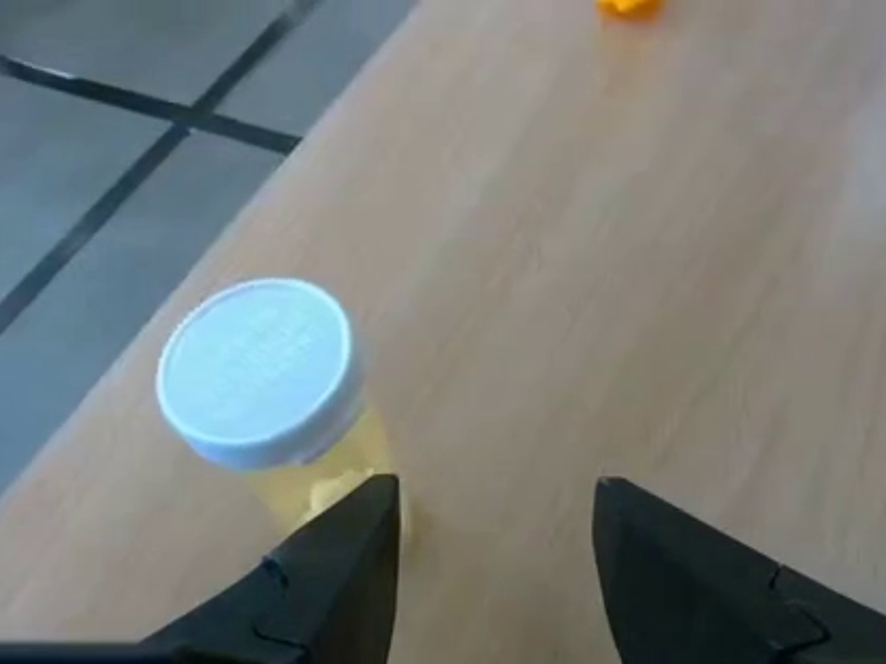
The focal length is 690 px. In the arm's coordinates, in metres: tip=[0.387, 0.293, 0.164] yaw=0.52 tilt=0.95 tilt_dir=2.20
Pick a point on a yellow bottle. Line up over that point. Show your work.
Yellow bottle: pixel (261, 396)
Going straight down, the gripper lands at: (521, 571)
Gap right in the picture ≈ -0.028 m
Gap up in the picture ≈ 0.001 m
Picture right, in the arm's axes = (cos(yaw), sin(yaw)) = (cos(0.52), sin(0.52)) = (0.868, 0.497)
Picture up, in the arm's axes = (-sin(yaw), cos(yaw)) = (-0.497, 0.868)
Move = gap right × picture right + gap up × picture up = -0.028 × (0.868, 0.497) + 0.001 × (-0.497, 0.868) = (-0.025, -0.013) m
Target = tip + move = (0.387, 0.293) + (-0.025, -0.013) = (0.362, 0.280) m
Distance to move = √((-0.025)² + (-0.013)²) = 0.028 m
Lined up before the move (within 0.02 m)? 0.028 ≥ 0.02, so no
